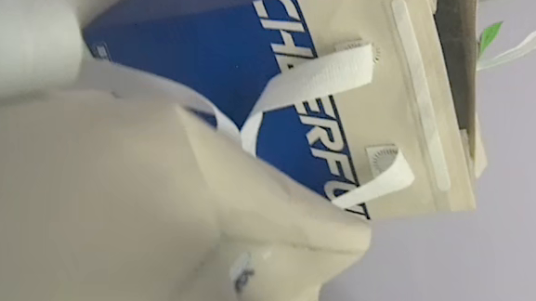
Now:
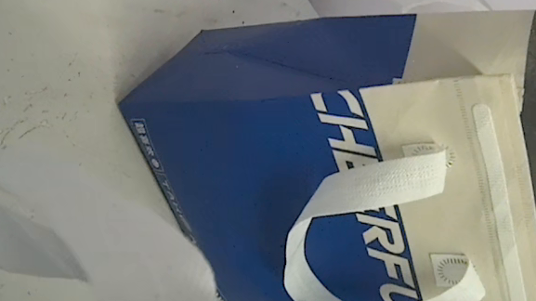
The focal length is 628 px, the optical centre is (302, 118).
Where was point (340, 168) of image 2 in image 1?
[282, 70]
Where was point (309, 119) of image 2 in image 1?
[253, 26]
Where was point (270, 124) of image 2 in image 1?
[218, 36]
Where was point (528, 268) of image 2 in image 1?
[449, 153]
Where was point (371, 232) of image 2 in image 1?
[313, 133]
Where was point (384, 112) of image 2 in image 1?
[317, 13]
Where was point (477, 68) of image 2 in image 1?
out of view
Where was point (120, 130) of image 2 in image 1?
[83, 54]
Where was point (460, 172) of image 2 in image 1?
[385, 66]
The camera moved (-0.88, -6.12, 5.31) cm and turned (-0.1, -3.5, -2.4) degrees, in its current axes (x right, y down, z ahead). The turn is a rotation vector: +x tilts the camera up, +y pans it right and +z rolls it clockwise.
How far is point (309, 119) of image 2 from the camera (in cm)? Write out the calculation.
Match in image 1: (253, 26)
Lens distortion: small, but non-square pixels can throw off triangulation
Depth: about 38.0 cm
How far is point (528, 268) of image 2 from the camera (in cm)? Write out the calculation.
Match in image 1: (449, 153)
Lens distortion: small, but non-square pixels can throw off triangulation
Depth: about 39.2 cm
